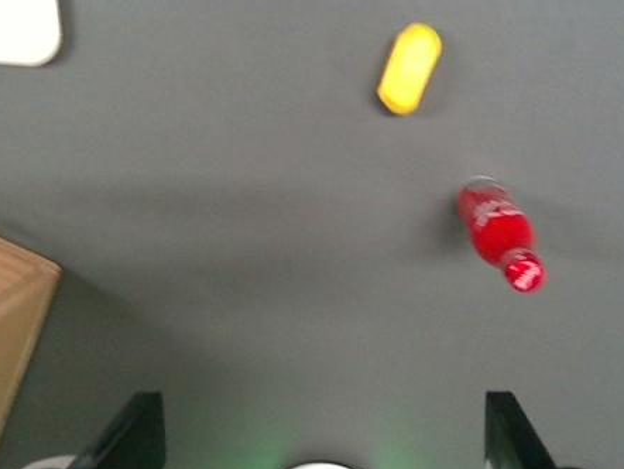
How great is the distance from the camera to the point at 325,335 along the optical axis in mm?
633

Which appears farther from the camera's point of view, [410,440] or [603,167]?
[410,440]

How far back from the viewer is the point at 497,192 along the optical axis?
0.513 m

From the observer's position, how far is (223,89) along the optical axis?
54.0cm

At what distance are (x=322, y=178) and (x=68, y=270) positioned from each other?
1.005 feet

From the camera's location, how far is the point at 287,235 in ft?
1.942

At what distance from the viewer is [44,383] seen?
689 mm

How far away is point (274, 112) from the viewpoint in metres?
0.544

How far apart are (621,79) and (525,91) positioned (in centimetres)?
9.4

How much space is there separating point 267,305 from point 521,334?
293 mm

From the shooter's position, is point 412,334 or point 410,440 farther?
point 410,440

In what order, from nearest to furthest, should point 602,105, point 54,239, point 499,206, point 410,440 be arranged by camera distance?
point 499,206 < point 602,105 < point 54,239 < point 410,440

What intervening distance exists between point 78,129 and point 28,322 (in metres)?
0.220

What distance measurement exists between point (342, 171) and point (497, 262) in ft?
0.649

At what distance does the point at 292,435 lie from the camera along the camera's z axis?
27.12 inches

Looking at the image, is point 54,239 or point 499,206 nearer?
point 499,206

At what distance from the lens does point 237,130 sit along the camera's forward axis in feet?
1.818

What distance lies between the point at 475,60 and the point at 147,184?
357mm

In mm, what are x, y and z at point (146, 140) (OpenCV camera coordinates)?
(-169, -97, 567)

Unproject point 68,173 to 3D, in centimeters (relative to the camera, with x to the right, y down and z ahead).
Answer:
(-25.5, -6.5, 58.7)

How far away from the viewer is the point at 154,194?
0.587 m

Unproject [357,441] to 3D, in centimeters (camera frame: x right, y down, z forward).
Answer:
(5.8, 25.8, 68.4)

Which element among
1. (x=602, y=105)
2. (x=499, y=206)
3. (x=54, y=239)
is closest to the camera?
(x=499, y=206)
